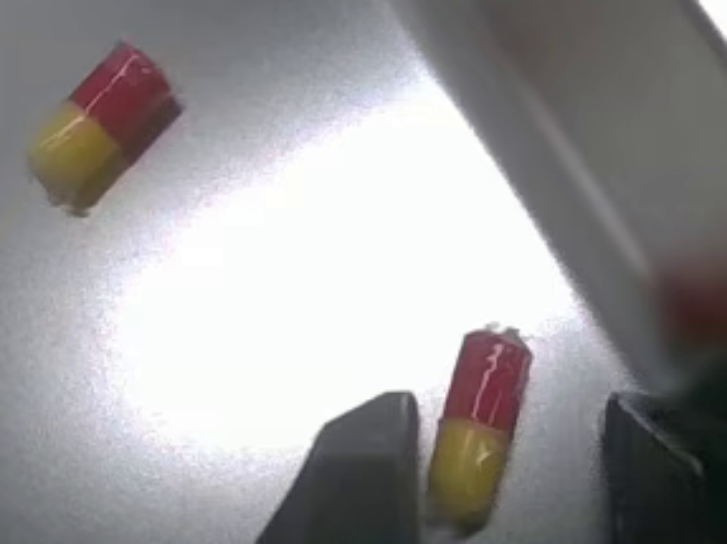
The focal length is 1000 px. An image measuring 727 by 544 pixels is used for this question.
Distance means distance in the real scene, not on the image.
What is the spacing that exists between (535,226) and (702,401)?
26 millimetres

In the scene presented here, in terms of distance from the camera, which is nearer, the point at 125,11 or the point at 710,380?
the point at 710,380

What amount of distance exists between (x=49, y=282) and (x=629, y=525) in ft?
0.222

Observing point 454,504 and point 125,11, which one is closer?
point 454,504

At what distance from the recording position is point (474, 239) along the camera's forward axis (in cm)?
11.1

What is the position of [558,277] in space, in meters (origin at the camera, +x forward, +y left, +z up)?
(0.109, -0.022, -0.001)

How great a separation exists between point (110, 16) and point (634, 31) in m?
0.062

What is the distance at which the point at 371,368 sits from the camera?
0.107 meters

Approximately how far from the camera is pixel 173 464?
10.6 centimetres

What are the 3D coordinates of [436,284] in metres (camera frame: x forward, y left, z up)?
(0.110, -0.008, -0.001)

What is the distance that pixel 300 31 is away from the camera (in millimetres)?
120

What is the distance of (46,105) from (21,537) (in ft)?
0.162

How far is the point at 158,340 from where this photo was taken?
110mm

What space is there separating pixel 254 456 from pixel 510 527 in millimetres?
28

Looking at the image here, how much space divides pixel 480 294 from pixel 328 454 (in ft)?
0.103

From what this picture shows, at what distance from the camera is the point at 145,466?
0.349 ft

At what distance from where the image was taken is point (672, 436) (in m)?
0.090

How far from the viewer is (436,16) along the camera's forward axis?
0.118m

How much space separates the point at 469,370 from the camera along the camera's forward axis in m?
0.104

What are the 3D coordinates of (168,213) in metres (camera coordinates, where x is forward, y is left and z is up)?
(0.115, 0.022, 0.006)
